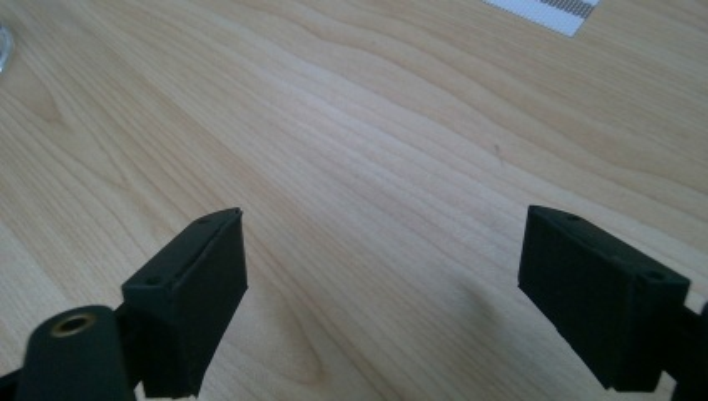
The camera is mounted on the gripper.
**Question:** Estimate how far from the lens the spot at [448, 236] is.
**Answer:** about 5.0 inches

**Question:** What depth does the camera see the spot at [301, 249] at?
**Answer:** about 5.0 inches

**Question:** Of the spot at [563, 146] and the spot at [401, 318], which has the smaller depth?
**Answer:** the spot at [401, 318]

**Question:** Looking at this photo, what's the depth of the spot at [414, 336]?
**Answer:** about 4.4 inches

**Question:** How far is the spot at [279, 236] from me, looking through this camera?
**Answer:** about 5.1 inches

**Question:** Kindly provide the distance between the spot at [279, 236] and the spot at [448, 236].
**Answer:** about 2.3 inches

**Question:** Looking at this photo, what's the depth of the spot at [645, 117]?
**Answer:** about 5.7 inches

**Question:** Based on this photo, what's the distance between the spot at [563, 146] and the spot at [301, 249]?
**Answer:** about 4.2 inches

